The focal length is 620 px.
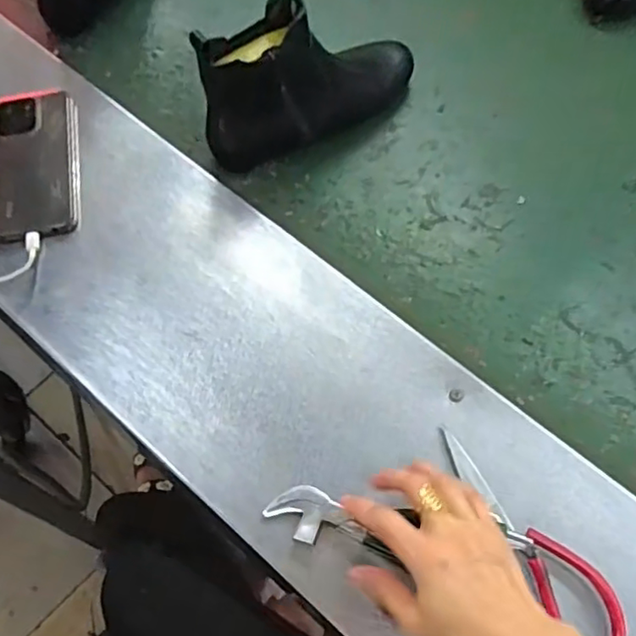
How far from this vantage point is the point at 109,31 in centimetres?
77.4

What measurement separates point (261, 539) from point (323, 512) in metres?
0.055

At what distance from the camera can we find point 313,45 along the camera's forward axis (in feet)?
1.991

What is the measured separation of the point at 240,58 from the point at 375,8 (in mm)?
298

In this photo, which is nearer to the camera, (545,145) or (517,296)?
(517,296)

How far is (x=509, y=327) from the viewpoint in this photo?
0.581 m

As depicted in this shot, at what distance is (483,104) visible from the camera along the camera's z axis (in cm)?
72.4

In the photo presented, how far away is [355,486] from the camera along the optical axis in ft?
1.577

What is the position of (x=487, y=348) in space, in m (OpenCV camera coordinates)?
(0.153, 0.032, 0.568)

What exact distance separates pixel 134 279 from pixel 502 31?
0.517m

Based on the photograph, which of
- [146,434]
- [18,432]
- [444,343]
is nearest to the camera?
[146,434]

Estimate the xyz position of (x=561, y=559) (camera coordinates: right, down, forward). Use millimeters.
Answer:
(180, 180, 439)

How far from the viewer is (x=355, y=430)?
50.3cm

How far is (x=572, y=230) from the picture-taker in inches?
25.14

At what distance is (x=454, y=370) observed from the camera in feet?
1.725

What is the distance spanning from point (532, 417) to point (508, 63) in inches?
17.05

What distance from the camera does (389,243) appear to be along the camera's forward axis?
62.9 cm

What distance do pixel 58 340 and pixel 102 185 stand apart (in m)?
0.169

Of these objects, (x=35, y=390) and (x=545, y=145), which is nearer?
(x=545, y=145)

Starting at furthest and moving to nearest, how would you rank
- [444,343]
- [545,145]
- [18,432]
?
[18,432] > [545,145] > [444,343]

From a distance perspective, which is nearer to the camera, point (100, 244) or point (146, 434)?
point (146, 434)

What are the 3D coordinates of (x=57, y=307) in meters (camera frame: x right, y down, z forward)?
(-0.241, -0.006, 0.569)

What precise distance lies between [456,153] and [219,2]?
0.360 metres
